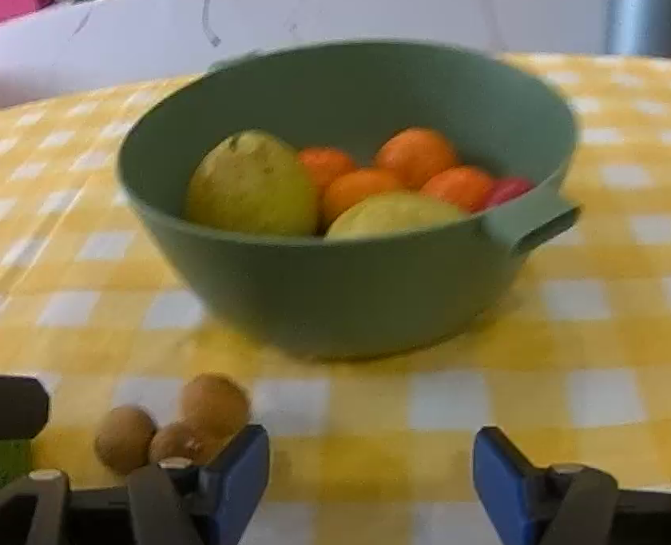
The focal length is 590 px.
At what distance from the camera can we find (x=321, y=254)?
178mm

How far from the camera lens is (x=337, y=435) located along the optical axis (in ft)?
0.713

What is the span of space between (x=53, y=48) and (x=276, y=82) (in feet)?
5.542

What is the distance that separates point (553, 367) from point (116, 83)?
179.1 cm

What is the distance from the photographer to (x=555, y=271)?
0.275 meters

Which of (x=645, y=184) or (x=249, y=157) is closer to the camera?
(x=249, y=157)

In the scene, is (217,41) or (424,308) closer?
(424,308)

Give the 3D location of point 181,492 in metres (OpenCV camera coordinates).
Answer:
(-0.027, 0.037, 0.096)

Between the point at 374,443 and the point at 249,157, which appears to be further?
the point at 249,157

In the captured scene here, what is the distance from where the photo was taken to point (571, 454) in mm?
197

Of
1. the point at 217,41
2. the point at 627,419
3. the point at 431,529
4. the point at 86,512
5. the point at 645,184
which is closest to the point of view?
the point at 86,512

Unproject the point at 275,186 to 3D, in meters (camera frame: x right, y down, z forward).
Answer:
(-0.025, -0.036, 0.252)

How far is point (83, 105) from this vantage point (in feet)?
1.739

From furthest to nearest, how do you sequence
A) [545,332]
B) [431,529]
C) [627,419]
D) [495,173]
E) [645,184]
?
[645,184] → [495,173] → [545,332] → [627,419] → [431,529]

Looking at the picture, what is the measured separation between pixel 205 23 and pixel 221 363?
1.579 meters

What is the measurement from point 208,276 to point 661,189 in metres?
0.274

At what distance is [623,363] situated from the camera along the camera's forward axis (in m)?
0.226

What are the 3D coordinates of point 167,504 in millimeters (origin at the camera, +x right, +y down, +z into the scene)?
(-26, 34, 83)

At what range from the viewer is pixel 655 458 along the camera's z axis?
0.189 m

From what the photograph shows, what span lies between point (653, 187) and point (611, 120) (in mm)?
97

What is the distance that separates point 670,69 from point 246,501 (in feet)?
1.822

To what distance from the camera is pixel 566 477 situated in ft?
0.302

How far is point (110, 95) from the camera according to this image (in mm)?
538
